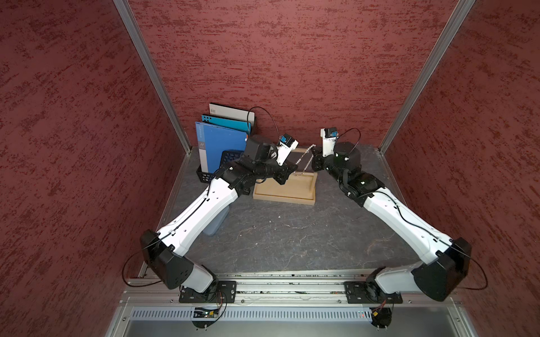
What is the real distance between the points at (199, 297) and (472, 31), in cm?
131.0
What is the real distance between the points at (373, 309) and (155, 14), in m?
1.339
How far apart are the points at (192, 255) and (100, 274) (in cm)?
28.6
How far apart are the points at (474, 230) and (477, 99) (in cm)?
44.6
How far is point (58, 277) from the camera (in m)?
0.526
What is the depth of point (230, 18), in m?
0.748
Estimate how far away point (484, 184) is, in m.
0.661
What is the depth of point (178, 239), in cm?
41.4
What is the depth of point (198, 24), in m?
0.766
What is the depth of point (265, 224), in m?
0.926
